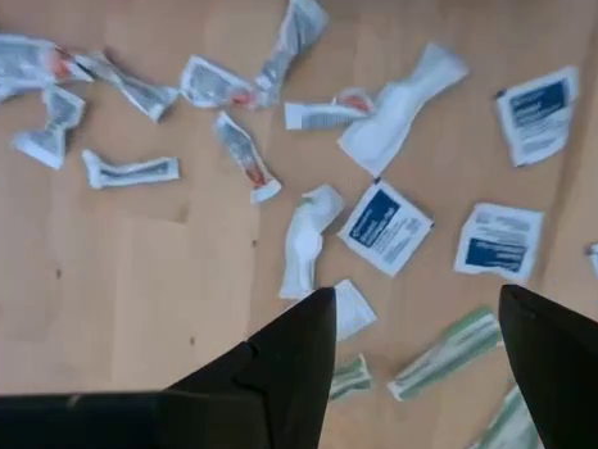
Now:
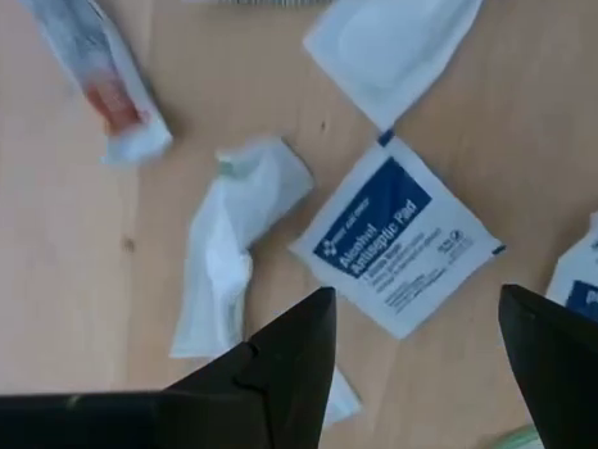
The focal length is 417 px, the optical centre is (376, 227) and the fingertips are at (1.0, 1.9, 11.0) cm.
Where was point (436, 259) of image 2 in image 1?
[405, 233]
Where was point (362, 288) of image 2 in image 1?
[372, 252]
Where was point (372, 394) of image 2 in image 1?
[381, 309]
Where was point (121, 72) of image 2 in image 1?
[257, 162]
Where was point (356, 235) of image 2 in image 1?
[367, 226]
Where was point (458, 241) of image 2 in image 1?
[414, 224]
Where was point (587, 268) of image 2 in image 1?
[475, 231]
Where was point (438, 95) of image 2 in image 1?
[398, 160]
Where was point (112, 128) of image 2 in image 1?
[255, 187]
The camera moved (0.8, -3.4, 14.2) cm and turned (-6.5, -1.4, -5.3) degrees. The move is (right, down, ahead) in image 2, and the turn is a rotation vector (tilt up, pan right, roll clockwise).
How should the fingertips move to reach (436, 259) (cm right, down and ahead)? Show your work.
Same point in image 1: (405, 233)
Lens distortion: small
Corrected for the turn = (405, 233) rotated by (6.5, 1.4, 5.3) degrees = (417, 189)
Parallax in y = 189 - 259 = -70 px
Pixels from centre = 189 - 227 = -38 px
Depth = (focal length · move down - pixels from centre · move ahead) / parallax = (417 · (-3.4) - (-38) · 14.2) / (-70) = (-1417.8 - (-539.6)) / (-70) = -878.2 / (-70) = 12.5 cm
Right of the camera = (x - centre x) · depth / focal length = (436 - 376) · 12.5 / 417 = 1.8 cm
Down from the camera = (y - centre y) · depth / focal length = (259 - 227) · 12.5 / 417 = 1.0 cm
From the fingertips = (right, down, depth) - fingertips = (1.8, 1.0, 12.5) - (1.0, 1.9, 11.0) = (0.8, -0.9, 1.5) cm
Would the fingertips close on that exact spot? no
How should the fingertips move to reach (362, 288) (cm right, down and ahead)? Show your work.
Same point in image 1: (372, 252)
Lens distortion: small
Corrected for the turn = (372, 252) rotated by (6.5, 1.4, 5.3) degrees = (382, 205)
Parallax in y = 205 - 288 = -83 px
Pixels from centre = 205 - 227 = -22 px
Depth = (focal length · move down - pixels from centre · move ahead) / parallax = (417 · (-3.4) - (-22) · 14.2) / (-83) = (-1417.8 - (-312.4)) / (-83) = -1105.4 / (-83) = 13.3 cm
Right of the camera = (x - centre x) · depth / focal length = (362 - 376) · 13.3 / 417 = -0.4 cm
Down from the camera = (y - centre y) · depth / focal length = (288 - 227) · 13.3 / 417 = 1.9 cm
From the fingertips = (right, down, depth) - fingertips = (-0.4, 1.9, 13.3) - (1.0, 1.9, 11.0) = (-1.4, 0.0, 2.3) cm
Would the fingertips close on that exact spot? no
